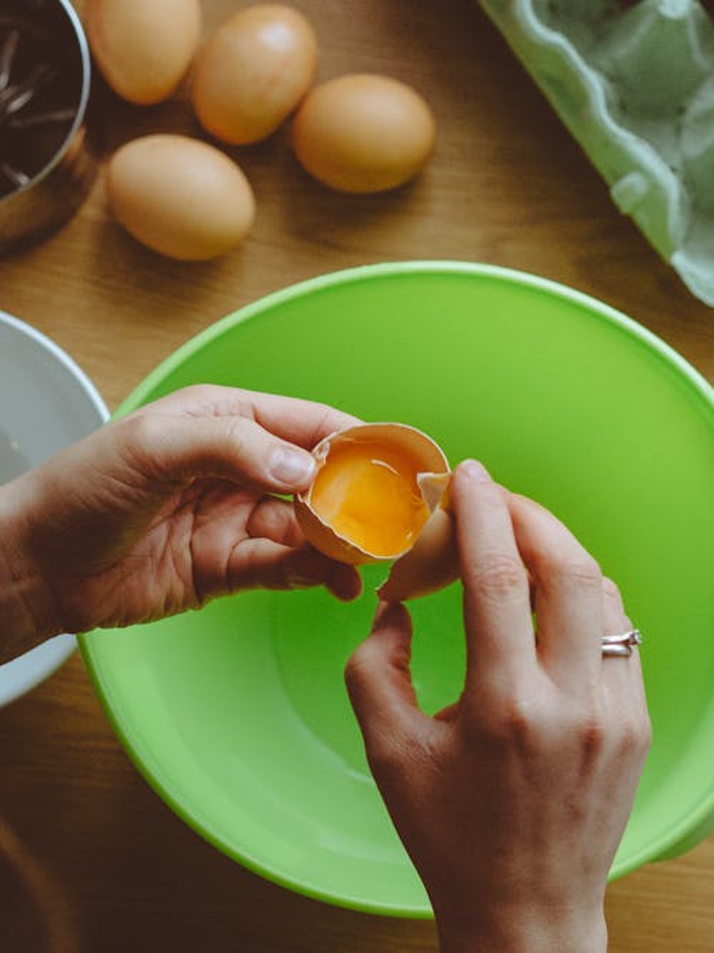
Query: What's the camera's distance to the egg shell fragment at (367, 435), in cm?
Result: 49.0
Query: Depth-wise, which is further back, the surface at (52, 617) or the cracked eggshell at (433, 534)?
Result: surface at (52, 617)
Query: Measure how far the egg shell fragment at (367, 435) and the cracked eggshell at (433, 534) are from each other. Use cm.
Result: 4.4
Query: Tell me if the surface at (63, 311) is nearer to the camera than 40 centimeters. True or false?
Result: false
